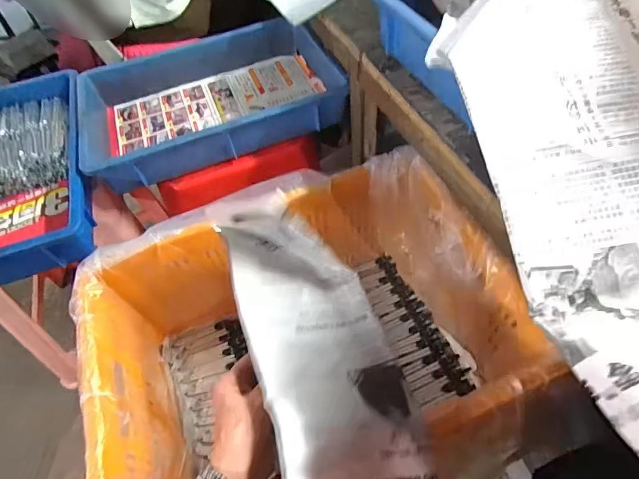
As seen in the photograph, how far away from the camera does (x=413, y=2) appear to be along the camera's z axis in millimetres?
530

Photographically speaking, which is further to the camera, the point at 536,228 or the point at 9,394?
the point at 9,394

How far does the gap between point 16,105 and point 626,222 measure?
0.902m

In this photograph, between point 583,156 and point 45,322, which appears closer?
point 583,156

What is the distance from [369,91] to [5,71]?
1414mm

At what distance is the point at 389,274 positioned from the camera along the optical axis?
0.743m

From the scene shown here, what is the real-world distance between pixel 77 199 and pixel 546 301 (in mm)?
572

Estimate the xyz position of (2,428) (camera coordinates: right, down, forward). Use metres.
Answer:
(-0.775, 0.462, 0.991)

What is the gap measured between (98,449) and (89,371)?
0.266 ft

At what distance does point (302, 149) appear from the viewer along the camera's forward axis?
0.738 m

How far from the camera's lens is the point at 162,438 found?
51.1 cm

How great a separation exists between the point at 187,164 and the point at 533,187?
1.768 ft

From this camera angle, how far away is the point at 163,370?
61.0 centimetres

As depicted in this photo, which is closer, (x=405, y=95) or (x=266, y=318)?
(x=266, y=318)

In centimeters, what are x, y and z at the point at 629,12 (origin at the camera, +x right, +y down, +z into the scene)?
(20.2, -14.8, 26.5)

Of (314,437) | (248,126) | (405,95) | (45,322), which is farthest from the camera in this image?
(45,322)

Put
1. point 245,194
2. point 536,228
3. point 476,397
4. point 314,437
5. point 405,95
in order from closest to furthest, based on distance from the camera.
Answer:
1. point 536,228
2. point 314,437
3. point 476,397
4. point 405,95
5. point 245,194

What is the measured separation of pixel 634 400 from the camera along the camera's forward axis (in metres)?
0.160

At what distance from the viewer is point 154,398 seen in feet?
1.751

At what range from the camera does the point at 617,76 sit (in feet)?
0.796

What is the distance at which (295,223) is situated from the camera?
409 mm

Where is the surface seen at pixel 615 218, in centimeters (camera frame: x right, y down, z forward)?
(15.5, -1.1, 21.2)

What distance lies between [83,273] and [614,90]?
0.536 metres
